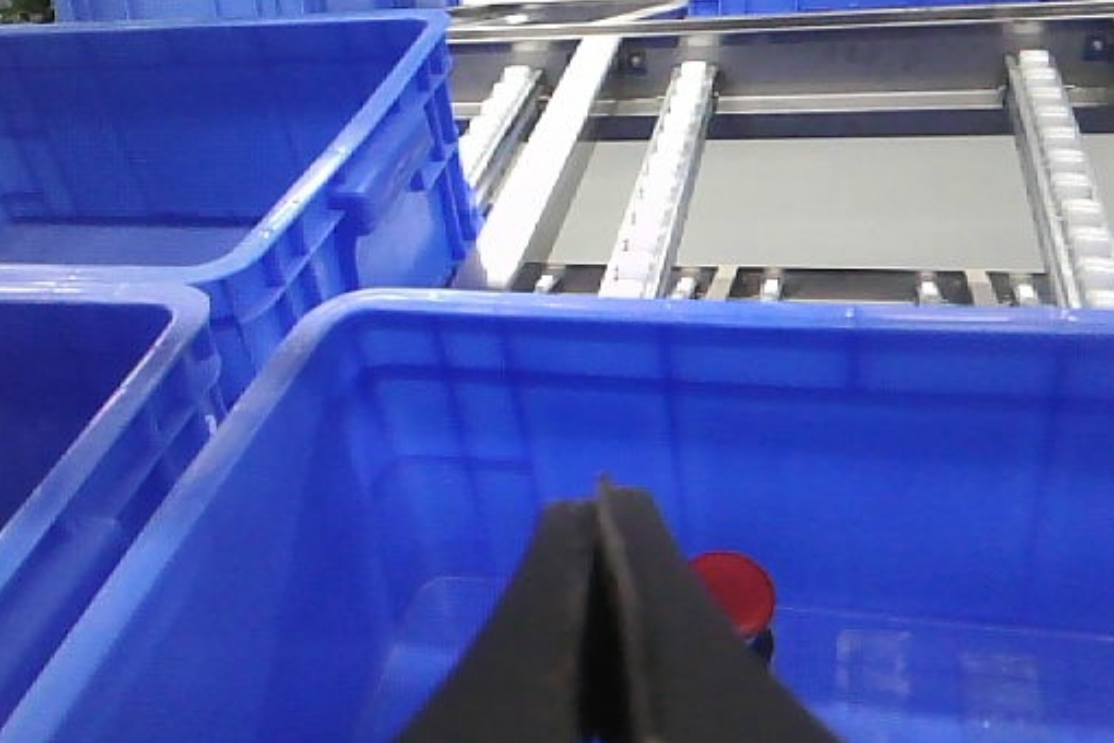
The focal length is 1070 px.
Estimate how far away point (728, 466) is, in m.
0.44
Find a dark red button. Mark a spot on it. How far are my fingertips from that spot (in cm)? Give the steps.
Where the fingertips would meet: at (604, 578), depth ~ 11.7 cm
Dark red button: at (741, 586), depth ~ 40.0 cm
Forward = object depth - fingertip depth = 40.0 - 11.7 = 28.3 cm
Right of the fingertips ~ 5.8 cm
Down from the fingertips ~ 8.1 cm
Distance = sqrt(forward**2 + right**2 + down**2) = sqrt(28.3**2 + 5.8**2 + 8.1**2) = 30.0 cm
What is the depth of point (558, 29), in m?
1.10
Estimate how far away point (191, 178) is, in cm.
82.7
